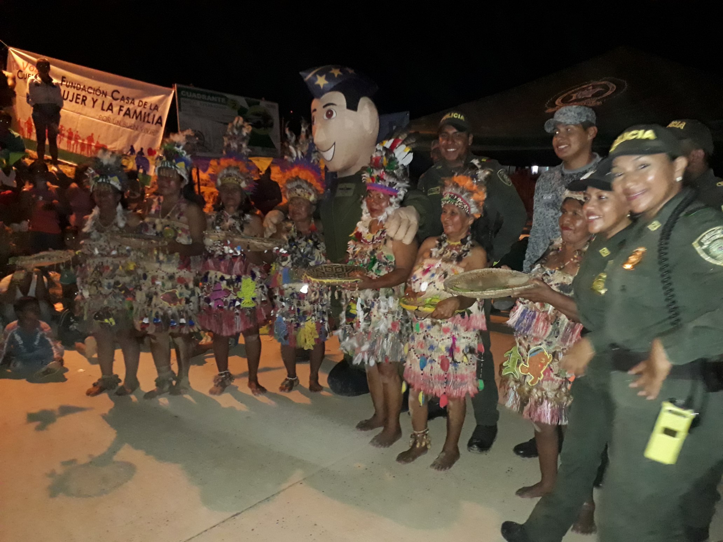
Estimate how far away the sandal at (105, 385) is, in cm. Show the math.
Edges: (85, 391), (121, 381)
True span ~ 24.8 cm
Span in pixels = sqrt((121 - 85)**2 + (391 - 381)**2) = 37 px
Focal length ~ 560 px
Depth = focal length * true span / span in pixels = 560 * 24.8 / 37 = 375.4 cm
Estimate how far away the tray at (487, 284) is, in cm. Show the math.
Edges: (443, 283), (531, 283)
True span ~ 37.4 cm
Span in pixels = 531 - 443 = 88 px
Depth = focal length * true span / span in pixels = 560 * 37.4 / 88 = 238.0 cm
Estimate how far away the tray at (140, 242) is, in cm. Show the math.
Edges: (112, 239), (167, 240)
True span ~ 36.7 cm
Span in pixels = sqrt((167 - 112)**2 + (240 - 239)**2) = 55 px
Depth = focal length * true span / span in pixels = 560 * 36.7 / 55 = 373.7 cm
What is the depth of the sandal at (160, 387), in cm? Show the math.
Edges: (143, 398), (173, 372)
True span ~ 26.5 cm
Span in pixels = sqrt((173 - 143)**2 + (398 - 372)**2) = 40 px
Depth = focal length * true span / span in pixels = 560 * 26.5 / 40 = 371.0 cm
